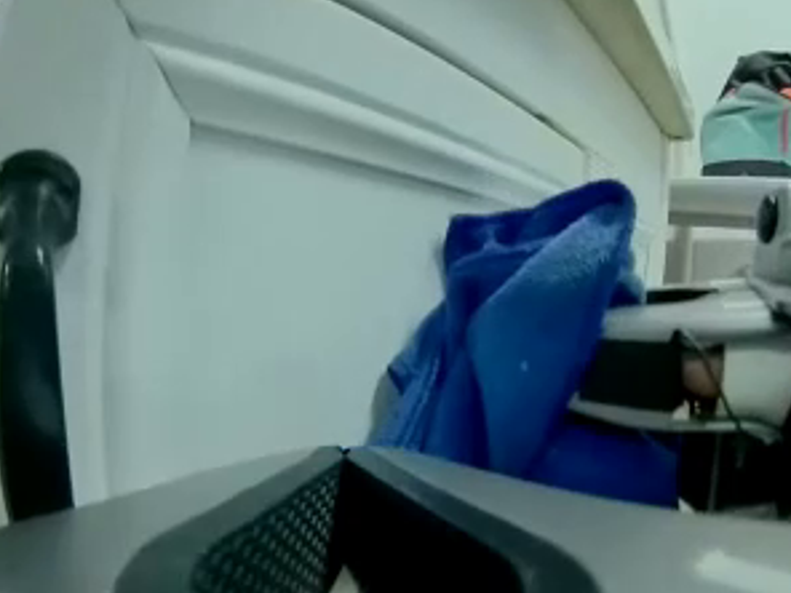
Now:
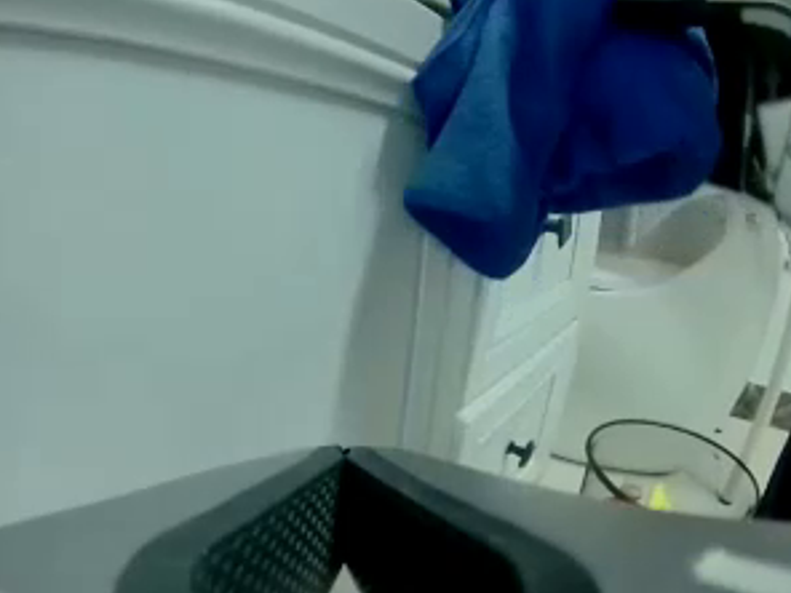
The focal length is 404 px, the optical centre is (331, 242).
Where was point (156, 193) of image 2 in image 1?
[372, 289]
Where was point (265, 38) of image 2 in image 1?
[449, 162]
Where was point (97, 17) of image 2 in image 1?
[345, 144]
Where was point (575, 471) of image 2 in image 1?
hidden
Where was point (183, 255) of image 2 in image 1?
[383, 339]
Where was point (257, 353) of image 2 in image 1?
hidden
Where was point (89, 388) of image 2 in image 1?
[304, 452]
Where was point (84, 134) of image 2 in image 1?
[329, 240]
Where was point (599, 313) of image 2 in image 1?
hidden
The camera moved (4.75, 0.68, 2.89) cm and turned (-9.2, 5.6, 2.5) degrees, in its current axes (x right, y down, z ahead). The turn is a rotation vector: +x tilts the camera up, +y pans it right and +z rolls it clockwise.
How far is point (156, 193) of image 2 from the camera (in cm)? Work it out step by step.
Same point in image 1: (372, 289)
Lens distortion: too large to triangulate
Depth by eye ≈ 10.3 cm
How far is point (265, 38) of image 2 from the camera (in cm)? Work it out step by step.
Same point in image 1: (449, 162)
Lens distortion: too large to triangulate
Depth by eye ≈ 11.4 cm
